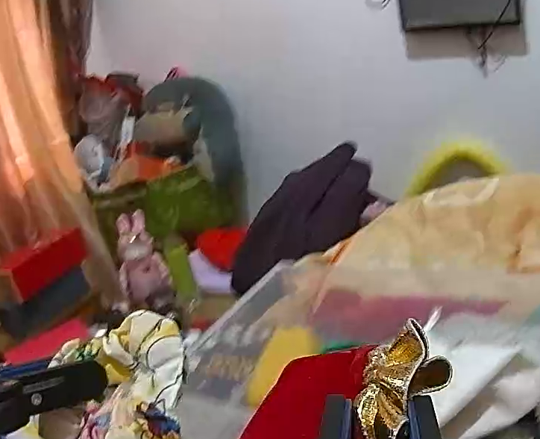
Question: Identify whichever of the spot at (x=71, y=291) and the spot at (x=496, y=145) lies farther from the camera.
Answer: spot at (x=496, y=145)

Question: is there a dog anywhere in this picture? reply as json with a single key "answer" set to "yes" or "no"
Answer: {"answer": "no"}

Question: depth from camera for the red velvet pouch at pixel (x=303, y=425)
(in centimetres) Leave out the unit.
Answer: 13

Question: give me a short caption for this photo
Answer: gold bow in a cluttered room

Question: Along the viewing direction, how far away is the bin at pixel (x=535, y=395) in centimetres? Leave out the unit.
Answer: 20

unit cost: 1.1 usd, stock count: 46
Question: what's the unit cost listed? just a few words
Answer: 1.1 usd

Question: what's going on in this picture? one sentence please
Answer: a cluttered room with a red velvety item with a gold bow up front, a clear plastic container, a pink bunny toy, piles of fabric and an orange curtain on the left.

